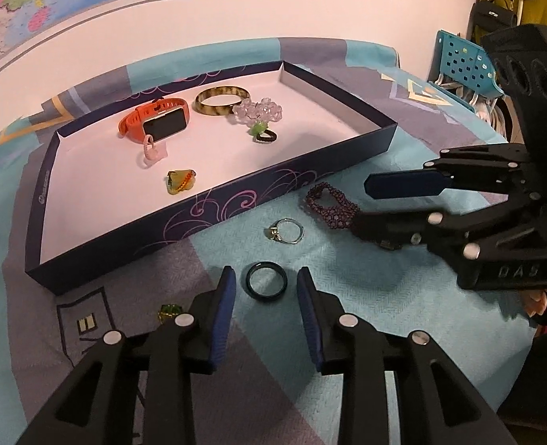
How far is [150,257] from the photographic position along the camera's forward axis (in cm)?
13.2

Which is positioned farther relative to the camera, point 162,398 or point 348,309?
point 348,309

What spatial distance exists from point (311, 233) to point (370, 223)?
39 millimetres

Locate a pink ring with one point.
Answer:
(150, 150)

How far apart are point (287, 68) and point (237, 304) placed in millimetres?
291

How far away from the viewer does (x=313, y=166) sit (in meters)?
0.161

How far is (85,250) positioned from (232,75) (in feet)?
0.832

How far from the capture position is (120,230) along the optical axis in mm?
107

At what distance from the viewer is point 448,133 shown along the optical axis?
0.255 meters

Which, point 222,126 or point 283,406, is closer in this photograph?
point 283,406

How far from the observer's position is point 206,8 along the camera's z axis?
0.249 meters

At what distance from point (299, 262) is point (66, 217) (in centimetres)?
17.8

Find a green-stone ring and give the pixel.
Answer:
[263,132]

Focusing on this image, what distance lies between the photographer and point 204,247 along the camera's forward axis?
140 millimetres

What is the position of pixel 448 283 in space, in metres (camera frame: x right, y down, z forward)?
(0.118, 0.042, 0.130)

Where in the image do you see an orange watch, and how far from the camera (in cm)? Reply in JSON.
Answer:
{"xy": [156, 118], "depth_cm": 18.2}

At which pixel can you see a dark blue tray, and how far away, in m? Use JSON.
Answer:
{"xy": [224, 203], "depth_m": 0.138}

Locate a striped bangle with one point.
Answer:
(222,101)

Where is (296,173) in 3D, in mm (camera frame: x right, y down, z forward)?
(15, -32, 156)

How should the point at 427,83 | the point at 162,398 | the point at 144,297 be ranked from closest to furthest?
the point at 162,398
the point at 144,297
the point at 427,83

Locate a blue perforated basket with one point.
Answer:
[462, 60]

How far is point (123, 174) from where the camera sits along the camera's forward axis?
0.561 ft

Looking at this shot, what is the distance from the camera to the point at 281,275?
13.2cm
